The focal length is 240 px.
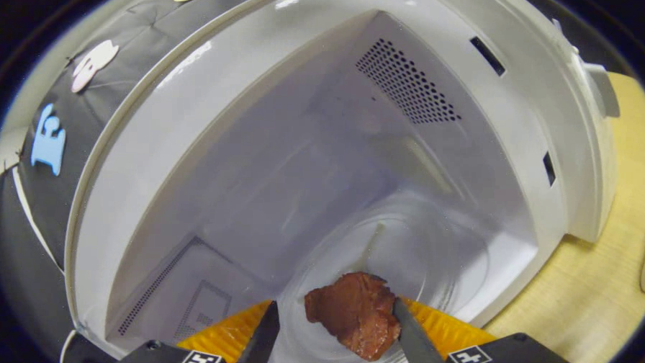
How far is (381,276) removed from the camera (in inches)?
8.02

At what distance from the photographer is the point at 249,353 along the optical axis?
6.8 cm

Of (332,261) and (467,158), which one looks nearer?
(467,158)

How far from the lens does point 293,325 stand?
0.717 feet

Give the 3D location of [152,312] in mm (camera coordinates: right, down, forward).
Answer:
(-161, 129, 134)

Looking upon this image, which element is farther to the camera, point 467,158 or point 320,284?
point 320,284

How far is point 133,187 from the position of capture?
62 millimetres

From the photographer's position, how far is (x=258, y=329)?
0.09 m

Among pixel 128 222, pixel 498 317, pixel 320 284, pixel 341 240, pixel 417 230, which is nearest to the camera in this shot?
pixel 128 222

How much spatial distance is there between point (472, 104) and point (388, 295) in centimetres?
13.1

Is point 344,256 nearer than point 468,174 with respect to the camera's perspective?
No

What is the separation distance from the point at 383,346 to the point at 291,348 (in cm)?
15.2

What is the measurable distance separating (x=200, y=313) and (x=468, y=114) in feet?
1.04

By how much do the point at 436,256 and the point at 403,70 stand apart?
169 mm

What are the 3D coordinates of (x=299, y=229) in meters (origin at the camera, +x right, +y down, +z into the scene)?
(-0.035, 0.079, 0.328)

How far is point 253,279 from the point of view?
32.3cm

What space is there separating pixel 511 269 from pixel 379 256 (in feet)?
0.47

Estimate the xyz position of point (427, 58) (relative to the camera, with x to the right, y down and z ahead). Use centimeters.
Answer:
(4.4, -6.2, 7.9)

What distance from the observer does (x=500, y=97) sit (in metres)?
0.07

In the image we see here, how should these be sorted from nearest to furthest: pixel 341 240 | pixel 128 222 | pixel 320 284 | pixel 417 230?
pixel 128 222 < pixel 417 230 < pixel 320 284 < pixel 341 240

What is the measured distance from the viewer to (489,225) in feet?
0.50

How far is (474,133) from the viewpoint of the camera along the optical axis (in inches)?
3.83

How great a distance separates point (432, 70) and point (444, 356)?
0.452ft
